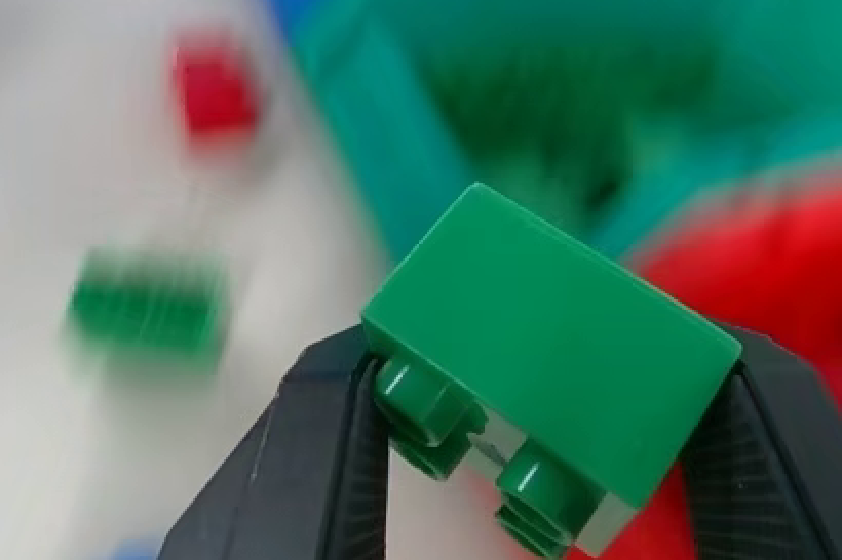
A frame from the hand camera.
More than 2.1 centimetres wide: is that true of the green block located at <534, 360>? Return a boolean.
true
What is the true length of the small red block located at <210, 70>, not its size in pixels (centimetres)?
3.2
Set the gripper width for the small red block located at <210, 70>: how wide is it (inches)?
0.9
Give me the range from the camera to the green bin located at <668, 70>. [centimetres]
26.9
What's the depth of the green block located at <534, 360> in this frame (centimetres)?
8.1
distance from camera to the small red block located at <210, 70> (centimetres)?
23.9
